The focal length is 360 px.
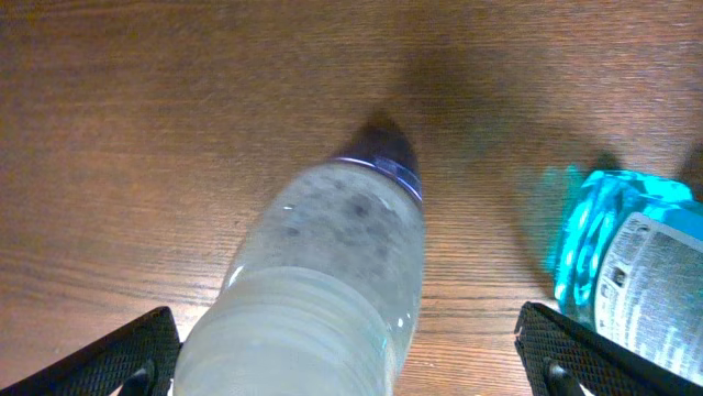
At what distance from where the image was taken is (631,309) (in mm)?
115

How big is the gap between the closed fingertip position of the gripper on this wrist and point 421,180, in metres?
0.097

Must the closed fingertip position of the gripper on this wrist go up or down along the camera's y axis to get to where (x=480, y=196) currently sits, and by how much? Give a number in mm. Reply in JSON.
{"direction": "up", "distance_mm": 35}

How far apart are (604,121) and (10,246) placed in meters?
0.344

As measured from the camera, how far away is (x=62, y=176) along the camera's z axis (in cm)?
20.7

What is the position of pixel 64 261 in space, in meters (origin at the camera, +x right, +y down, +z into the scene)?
(-0.182, 0.039, 0.222)

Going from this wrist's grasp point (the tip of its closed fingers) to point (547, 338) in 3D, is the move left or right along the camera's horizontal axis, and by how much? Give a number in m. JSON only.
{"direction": "right", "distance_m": 0.046}

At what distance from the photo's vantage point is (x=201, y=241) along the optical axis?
20.3cm

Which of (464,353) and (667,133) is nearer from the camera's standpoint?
(667,133)

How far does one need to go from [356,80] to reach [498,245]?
10.6 cm

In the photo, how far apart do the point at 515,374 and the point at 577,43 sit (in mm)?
167

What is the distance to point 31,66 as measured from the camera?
0.193 m

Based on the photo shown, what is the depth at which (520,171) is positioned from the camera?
0.548ft

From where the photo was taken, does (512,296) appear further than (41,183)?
No

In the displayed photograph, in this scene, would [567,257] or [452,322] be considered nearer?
[567,257]

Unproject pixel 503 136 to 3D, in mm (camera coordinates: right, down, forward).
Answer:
(70, -29, 164)

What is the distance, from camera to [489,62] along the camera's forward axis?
0.158 meters

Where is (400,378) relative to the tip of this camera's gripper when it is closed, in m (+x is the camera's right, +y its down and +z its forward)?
(0.028, 0.070, 0.109)

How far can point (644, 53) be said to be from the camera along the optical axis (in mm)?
148

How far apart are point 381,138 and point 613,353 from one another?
0.417ft

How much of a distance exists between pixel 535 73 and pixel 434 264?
0.101 m

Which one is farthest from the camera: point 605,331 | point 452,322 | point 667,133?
point 452,322

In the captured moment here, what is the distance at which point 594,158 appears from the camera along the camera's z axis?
16.1 cm

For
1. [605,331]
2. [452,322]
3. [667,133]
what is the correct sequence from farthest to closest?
[452,322], [667,133], [605,331]

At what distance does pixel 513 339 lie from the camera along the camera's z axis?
0.188m

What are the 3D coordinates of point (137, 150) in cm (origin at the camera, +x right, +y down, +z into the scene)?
(-11.9, -2.7, 19.5)
